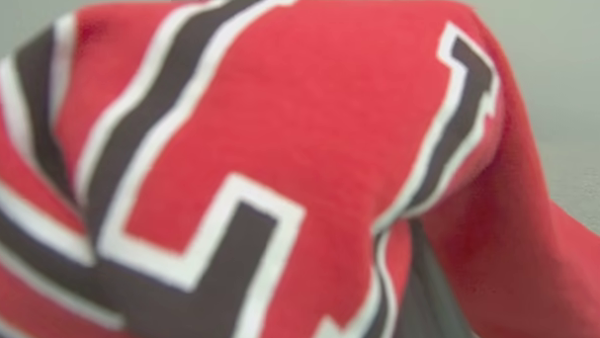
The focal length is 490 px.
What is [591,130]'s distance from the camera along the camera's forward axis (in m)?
1.011

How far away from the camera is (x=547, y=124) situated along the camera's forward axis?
0.966 meters

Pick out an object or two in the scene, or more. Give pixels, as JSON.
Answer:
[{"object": "cloth", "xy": [251, 200]}]

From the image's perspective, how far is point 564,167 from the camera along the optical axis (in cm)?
56.0

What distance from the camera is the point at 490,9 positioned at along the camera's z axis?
29.07 inches

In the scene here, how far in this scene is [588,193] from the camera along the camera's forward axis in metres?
0.525
